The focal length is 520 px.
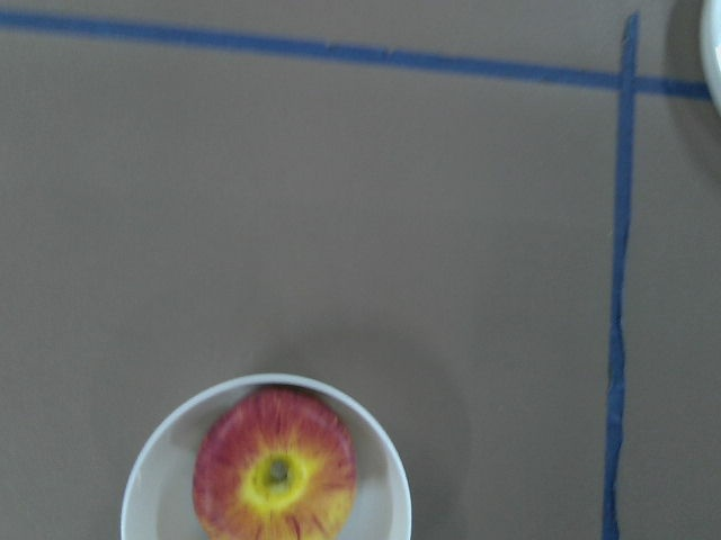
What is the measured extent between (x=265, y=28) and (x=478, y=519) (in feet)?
0.91

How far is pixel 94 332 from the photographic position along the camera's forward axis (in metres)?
0.26

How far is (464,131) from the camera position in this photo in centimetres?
27.7

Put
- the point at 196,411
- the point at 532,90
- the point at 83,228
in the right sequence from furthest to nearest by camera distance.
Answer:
the point at 532,90, the point at 83,228, the point at 196,411

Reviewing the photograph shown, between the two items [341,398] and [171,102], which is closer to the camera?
[341,398]

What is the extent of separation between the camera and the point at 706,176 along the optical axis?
28.6cm

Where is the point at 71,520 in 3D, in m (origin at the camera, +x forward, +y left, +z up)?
(0.252, 0.140, -0.120)

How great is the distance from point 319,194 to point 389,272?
0.05 meters

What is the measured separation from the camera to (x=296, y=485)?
237mm

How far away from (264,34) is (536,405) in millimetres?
240

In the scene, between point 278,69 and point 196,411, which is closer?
point 196,411

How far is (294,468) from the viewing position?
0.24 metres

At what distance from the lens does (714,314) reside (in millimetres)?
281

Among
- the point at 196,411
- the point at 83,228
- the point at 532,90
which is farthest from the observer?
the point at 532,90

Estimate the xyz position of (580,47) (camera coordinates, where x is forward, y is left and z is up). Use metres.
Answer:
(0.285, -0.120, 0.123)

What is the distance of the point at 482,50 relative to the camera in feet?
0.92

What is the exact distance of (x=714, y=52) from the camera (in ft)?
0.93

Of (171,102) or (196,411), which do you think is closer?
(196,411)

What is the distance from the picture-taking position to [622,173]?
0.28 metres

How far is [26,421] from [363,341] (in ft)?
0.55

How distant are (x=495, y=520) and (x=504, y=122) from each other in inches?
8.16

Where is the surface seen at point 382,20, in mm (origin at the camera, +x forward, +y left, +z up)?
(278, -12, 134)

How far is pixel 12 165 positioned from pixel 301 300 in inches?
6.24
